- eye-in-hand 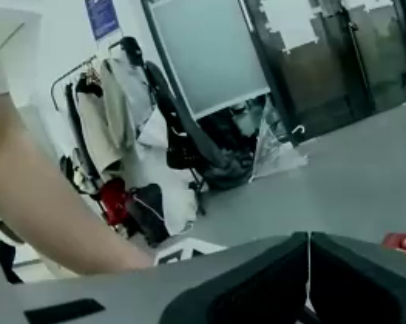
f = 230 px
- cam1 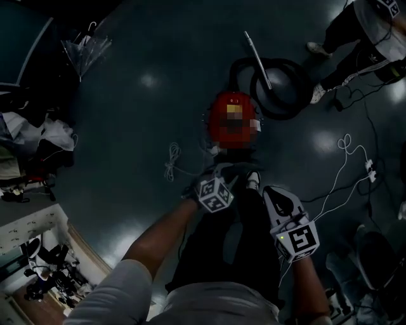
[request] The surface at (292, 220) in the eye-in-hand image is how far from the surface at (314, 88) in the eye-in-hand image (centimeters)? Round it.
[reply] 139 cm
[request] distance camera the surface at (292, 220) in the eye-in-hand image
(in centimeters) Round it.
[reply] 135 cm
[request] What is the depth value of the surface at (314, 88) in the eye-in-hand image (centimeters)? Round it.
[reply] 203 cm
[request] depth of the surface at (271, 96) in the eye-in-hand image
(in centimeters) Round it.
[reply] 221 cm
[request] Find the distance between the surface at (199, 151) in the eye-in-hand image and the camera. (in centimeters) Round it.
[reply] 203 cm
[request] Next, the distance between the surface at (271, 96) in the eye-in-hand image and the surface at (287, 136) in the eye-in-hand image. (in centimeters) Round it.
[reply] 45 cm
